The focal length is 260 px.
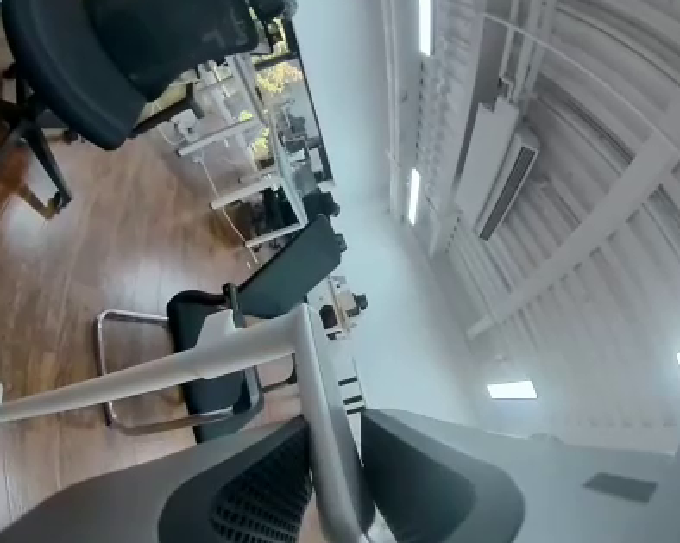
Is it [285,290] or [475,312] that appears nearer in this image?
[285,290]

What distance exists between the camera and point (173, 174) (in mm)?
1658

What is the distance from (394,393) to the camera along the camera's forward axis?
400.4cm

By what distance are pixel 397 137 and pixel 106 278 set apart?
13.818 feet

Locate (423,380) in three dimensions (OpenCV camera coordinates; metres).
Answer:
(1.399, 1.813, 4.032)

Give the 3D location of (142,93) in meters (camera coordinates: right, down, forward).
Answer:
(-0.713, -0.651, 0.701)

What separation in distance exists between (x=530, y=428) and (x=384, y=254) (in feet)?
12.852

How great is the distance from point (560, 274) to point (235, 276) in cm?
301.1

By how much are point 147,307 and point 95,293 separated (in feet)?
0.992

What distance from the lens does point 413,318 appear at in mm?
4439

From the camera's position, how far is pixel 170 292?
131.6 cm

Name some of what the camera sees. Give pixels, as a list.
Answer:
- long pale handle (137, 383)

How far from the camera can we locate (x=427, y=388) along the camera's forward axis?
397.3cm

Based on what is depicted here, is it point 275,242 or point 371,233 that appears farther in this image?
point 371,233

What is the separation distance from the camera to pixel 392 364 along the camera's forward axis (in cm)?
419.8

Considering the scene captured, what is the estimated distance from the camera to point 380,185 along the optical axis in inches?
203.08

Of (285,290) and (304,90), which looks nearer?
(285,290)

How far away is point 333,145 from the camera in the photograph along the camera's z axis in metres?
4.538
